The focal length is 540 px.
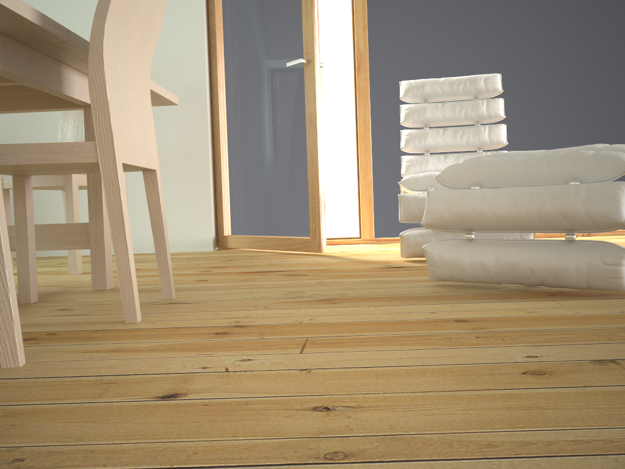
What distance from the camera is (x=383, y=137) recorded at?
3465 millimetres

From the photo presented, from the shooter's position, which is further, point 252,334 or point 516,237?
point 516,237

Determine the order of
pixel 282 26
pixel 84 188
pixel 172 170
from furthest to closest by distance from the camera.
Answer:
pixel 172 170 → pixel 282 26 → pixel 84 188

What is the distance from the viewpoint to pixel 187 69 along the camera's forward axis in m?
3.33

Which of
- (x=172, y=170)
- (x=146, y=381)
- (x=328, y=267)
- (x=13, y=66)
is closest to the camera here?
(x=146, y=381)

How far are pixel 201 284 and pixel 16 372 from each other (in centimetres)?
98

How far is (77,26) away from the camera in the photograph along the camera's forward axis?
3330 millimetres

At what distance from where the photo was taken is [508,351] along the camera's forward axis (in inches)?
37.4

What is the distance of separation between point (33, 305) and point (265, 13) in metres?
2.10

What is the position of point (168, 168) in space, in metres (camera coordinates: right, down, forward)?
(-0.89, -0.31, 3.35)

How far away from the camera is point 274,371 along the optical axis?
2.89 feet

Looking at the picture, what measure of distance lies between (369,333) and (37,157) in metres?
0.87

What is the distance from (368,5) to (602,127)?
5.51 feet

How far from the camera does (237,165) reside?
10.8ft

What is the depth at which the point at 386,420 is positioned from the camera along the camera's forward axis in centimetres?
67

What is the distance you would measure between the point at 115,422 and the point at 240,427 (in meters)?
0.17

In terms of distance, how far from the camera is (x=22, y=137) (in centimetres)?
335

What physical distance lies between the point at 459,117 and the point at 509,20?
0.94m

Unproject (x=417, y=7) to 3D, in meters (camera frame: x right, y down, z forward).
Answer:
(0.67, -1.34, 3.44)

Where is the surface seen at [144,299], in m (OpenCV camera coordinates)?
(-0.51, 0.25, 1.63)

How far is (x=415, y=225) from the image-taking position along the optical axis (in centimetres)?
348

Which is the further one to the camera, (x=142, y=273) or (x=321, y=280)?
(x=142, y=273)

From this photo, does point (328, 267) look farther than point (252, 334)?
Yes
